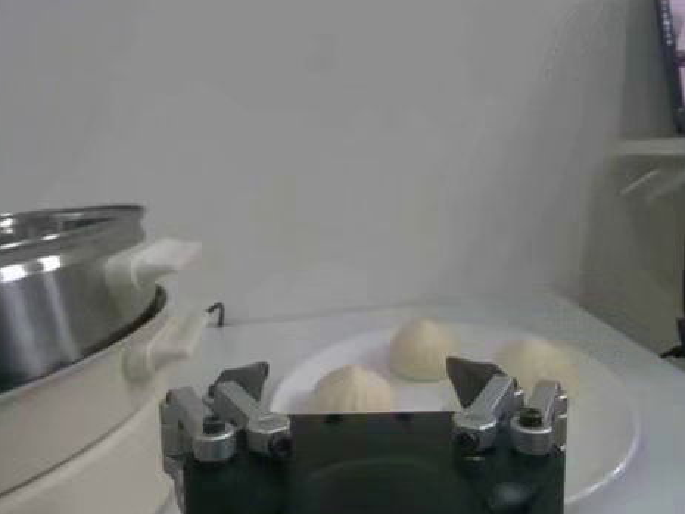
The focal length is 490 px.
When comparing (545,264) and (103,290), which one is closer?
(103,290)

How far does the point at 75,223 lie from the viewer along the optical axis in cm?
44.1

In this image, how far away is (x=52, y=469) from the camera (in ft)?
0.888

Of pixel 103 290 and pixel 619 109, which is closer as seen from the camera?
pixel 103 290

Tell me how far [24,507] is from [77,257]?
137mm

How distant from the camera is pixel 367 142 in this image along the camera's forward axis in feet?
2.298

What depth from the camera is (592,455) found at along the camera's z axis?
1.179 ft

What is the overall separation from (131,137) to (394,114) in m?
0.366

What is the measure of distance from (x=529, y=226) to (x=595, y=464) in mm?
449

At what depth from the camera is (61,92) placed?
2.103 ft

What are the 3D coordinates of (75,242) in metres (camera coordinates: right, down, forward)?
(-0.155, -0.009, 0.282)

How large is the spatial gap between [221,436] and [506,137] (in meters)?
0.672

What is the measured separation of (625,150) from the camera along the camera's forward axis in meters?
0.658

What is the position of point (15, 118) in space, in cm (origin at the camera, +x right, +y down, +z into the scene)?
(-43.2, -18.2, 64.1)

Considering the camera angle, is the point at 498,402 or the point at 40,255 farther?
the point at 40,255

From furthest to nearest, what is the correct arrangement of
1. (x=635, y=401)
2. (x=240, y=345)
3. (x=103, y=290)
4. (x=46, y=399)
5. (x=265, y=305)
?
(x=265, y=305), (x=240, y=345), (x=635, y=401), (x=103, y=290), (x=46, y=399)

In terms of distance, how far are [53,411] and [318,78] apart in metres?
0.544

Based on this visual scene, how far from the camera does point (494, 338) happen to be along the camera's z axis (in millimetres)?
586

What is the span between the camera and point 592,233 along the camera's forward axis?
749mm

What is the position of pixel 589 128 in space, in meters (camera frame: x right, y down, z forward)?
(0.370, -0.191, 0.722)

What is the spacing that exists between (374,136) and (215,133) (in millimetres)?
224

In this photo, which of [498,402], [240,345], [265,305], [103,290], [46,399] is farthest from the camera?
[265,305]

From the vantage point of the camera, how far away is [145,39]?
64.0 centimetres
